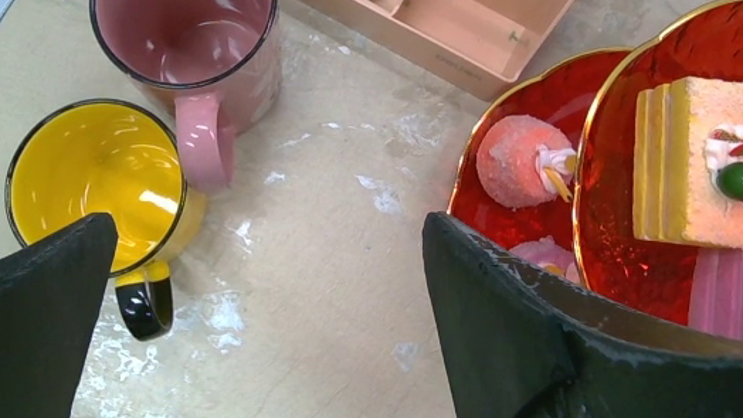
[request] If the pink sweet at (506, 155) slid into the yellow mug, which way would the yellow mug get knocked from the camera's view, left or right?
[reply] left
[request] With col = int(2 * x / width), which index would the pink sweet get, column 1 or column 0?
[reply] column 1
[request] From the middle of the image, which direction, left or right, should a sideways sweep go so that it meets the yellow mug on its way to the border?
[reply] left
